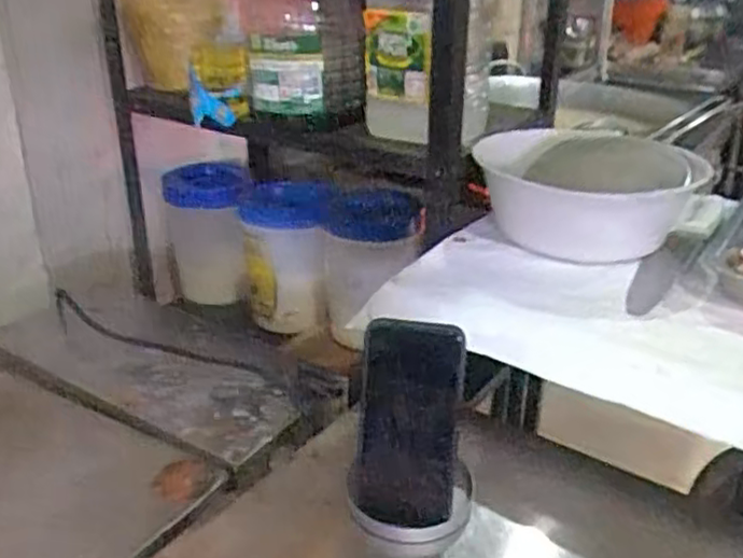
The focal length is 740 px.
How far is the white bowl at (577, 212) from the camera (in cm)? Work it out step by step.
Endpoints: (474, 159), (711, 165)
Physical size ~ 30.2 cm
Size in the image = sqrt((711 - 474)**2 + (165 - 159)**2) = 237 px
Depth = focal length * physical size / size in the image = 740 * 30.2 / 237 = 94.3 cm
